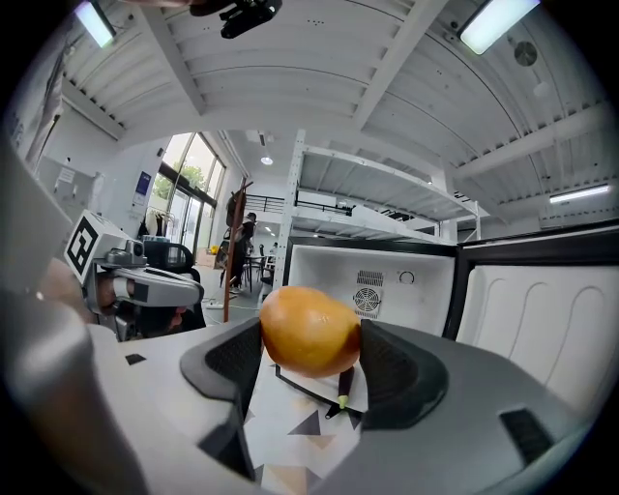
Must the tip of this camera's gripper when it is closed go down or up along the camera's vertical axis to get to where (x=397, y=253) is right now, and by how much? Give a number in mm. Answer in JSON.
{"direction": "up", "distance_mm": 39}

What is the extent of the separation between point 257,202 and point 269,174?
1458 millimetres

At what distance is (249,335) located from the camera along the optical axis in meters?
0.07

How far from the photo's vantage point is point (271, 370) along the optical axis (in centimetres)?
42.6

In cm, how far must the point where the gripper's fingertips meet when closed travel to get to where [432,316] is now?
33.5

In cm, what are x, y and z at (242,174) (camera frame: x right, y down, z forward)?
(-323.7, -347.4, 624.3)

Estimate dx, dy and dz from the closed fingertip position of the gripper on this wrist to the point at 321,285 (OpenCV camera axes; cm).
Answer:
(5.1, 9.2, 43.0)

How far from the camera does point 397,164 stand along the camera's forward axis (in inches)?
108.49

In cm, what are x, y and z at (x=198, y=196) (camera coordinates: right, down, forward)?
(-379.0, -171.6, 415.9)

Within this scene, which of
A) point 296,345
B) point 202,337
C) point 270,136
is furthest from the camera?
point 270,136

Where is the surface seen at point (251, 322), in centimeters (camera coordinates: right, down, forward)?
(-3.7, 4.8, 8.3)

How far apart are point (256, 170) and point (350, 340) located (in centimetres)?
773.8

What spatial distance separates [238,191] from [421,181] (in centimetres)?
137.3

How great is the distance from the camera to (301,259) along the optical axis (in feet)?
1.40

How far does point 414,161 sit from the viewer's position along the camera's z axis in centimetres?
156.3

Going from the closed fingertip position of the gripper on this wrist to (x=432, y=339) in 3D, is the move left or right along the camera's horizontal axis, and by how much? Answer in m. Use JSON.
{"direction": "right", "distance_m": 0.065}

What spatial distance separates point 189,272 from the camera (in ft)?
2.46

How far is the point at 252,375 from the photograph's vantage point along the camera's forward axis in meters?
0.07

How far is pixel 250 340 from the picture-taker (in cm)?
7.4

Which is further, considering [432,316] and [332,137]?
[332,137]

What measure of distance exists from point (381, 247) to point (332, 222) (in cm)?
56.1

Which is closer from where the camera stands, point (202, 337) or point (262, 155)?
point (202, 337)

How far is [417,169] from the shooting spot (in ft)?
5.50

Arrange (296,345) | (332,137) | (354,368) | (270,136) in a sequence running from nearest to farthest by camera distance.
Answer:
(296,345)
(354,368)
(332,137)
(270,136)

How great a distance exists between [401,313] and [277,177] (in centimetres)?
717.2

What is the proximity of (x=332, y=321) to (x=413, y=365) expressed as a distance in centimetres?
5.1

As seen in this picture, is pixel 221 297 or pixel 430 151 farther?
pixel 221 297
